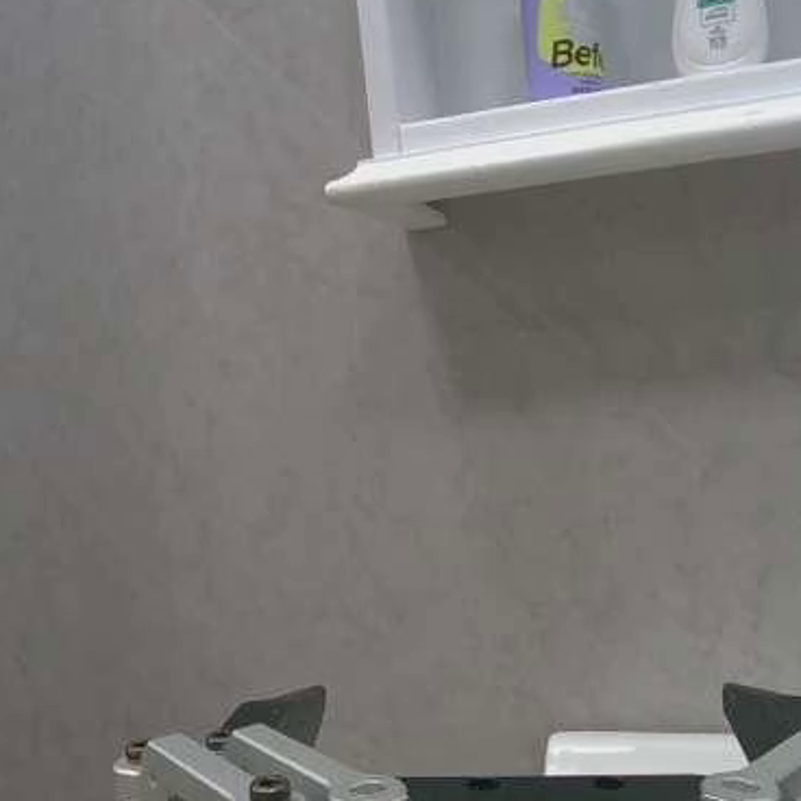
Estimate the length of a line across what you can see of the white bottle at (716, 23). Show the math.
Real span ≈ 4.7 cm
Edges: (675, 23), (767, 23)
Apparent span = 767 - 675 = 92 px
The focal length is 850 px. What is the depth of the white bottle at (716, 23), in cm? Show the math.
Depth = focal length · real span / apparent span = 850 · 4.7 / 92 = 43.4 cm
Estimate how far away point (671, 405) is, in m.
0.564
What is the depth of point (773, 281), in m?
0.534
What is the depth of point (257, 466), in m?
0.650
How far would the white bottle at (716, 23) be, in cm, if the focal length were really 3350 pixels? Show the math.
Depth = focal length · real span / apparent span = 3350 · 4.7 / 92 = 171.1 cm
